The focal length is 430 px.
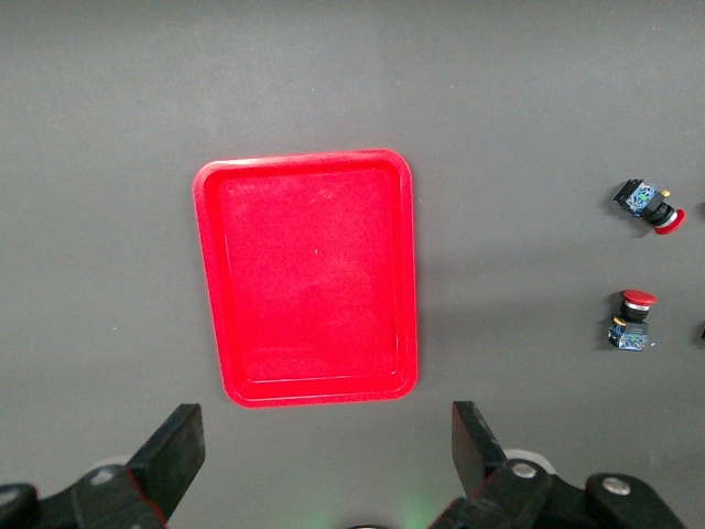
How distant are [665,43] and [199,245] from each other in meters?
0.62

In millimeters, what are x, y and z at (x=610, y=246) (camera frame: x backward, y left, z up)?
(-566, -340, 31)

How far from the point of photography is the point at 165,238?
0.56 meters

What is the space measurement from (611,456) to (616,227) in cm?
35.4

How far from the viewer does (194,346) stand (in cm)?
59.5

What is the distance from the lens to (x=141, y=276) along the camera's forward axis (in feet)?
1.87

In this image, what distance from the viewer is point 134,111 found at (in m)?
0.52

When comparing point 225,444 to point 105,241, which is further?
point 225,444

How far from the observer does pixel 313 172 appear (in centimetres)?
53.3

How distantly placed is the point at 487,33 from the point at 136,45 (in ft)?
1.36

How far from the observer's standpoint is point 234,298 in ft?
1.89

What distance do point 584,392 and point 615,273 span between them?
0.18 meters

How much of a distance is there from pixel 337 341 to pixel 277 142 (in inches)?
10.81

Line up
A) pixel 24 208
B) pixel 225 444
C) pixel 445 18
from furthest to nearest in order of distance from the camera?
1. pixel 225 444
2. pixel 24 208
3. pixel 445 18

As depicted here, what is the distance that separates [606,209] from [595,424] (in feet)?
1.05

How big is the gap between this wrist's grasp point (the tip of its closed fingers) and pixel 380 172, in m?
0.41

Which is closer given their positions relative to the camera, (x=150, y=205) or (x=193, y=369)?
(x=150, y=205)

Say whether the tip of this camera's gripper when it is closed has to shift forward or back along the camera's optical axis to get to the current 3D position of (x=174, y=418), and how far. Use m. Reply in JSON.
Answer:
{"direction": "back", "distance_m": 0.027}

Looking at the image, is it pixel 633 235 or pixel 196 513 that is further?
pixel 196 513

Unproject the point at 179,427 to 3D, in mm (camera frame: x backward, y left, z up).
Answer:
(-132, 55, -49)

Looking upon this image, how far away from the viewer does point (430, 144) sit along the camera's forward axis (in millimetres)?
531

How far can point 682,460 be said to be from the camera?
2.124ft

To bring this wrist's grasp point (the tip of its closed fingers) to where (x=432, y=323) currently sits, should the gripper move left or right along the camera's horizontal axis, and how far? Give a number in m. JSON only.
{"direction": "right", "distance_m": 0.116}

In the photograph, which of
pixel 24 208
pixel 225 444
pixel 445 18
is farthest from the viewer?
pixel 225 444

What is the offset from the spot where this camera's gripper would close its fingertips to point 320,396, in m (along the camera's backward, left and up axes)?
(-0.434, 0.040, -0.116)

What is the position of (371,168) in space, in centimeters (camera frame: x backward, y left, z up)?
(-53.1, -2.0, 12.6)

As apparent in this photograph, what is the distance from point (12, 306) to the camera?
57.8 centimetres
